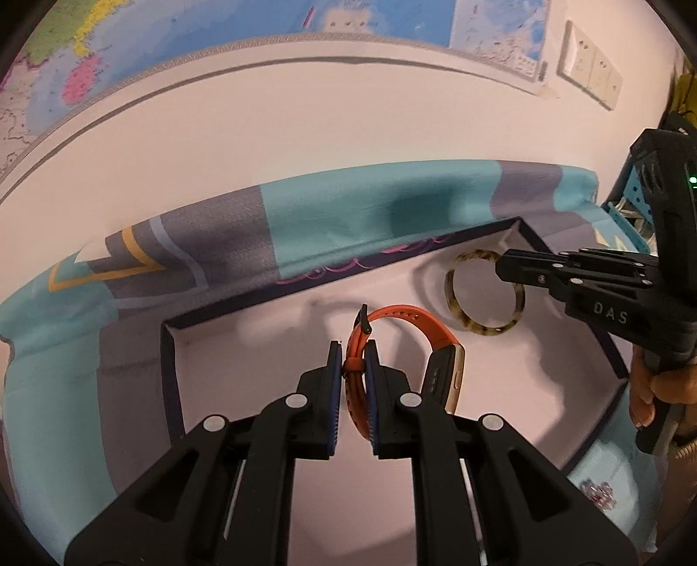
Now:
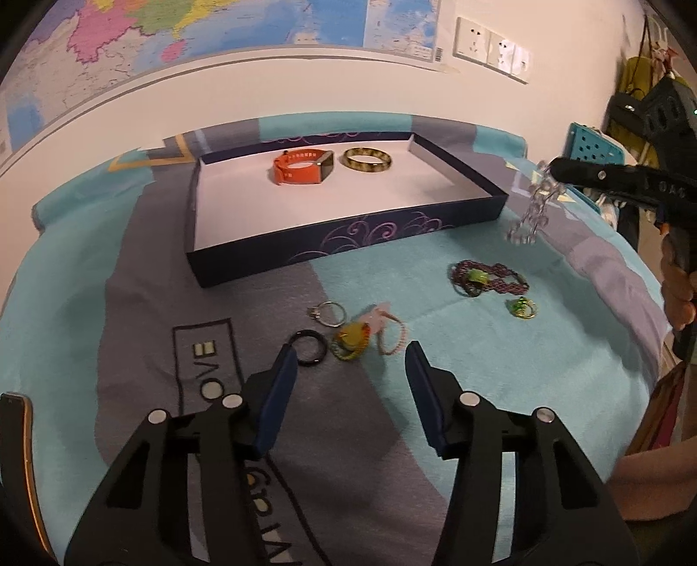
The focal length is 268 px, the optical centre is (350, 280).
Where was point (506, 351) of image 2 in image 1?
out of view
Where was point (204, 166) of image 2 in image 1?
[177, 334]
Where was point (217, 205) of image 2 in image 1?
hidden
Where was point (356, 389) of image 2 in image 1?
out of view
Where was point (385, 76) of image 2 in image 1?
[476, 102]
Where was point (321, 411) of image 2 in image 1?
out of view
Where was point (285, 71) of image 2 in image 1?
[308, 89]
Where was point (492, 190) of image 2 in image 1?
[614, 362]
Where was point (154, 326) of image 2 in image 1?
out of view
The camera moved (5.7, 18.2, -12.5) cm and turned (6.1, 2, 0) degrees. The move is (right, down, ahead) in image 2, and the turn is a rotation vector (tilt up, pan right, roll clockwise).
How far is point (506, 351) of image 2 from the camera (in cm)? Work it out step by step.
Same point in image 1: out of view, so can't triangulate
Depth ≈ 15.0 cm
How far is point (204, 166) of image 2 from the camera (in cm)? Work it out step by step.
Same point in image 1: (177, 334)
Lens distortion: too large to triangulate
Depth ≈ 25.8 cm
